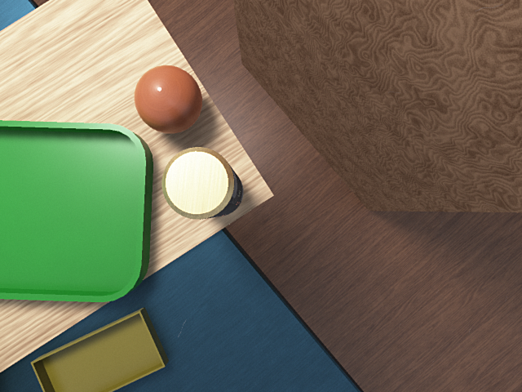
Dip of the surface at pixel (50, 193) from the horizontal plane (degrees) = 0
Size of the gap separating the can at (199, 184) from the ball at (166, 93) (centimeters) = 4.3
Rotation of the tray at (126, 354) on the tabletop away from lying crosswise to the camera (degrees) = 25
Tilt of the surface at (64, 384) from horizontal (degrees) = 0
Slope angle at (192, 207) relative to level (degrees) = 0
